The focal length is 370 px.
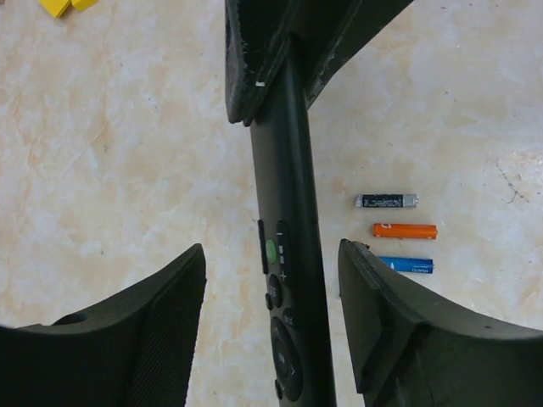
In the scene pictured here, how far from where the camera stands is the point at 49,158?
383mm

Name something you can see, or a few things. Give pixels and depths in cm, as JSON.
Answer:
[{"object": "black remote", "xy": [288, 212], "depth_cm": 11.4}, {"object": "dark battery", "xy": [385, 201], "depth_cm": 26.5}]

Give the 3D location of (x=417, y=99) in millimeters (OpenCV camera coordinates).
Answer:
(110, -79, 274)

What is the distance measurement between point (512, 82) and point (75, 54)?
0.41 meters

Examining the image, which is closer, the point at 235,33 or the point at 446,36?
the point at 235,33

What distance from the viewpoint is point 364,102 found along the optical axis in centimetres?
28.7

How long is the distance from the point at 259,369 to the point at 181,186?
166 mm

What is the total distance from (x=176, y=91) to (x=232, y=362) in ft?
0.80

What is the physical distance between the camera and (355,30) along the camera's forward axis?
0.336ft

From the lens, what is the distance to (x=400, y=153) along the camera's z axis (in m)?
0.27

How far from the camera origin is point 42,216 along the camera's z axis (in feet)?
1.23

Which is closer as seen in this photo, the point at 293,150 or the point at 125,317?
the point at 125,317

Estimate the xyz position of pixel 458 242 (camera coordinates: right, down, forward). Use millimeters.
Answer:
(131, 28, 253)

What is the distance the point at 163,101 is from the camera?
1.137 ft

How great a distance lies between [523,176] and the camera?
245 millimetres

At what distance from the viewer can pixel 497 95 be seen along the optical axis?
257 mm

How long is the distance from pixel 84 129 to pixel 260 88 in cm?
32.1

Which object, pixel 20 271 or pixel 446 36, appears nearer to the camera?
pixel 446 36
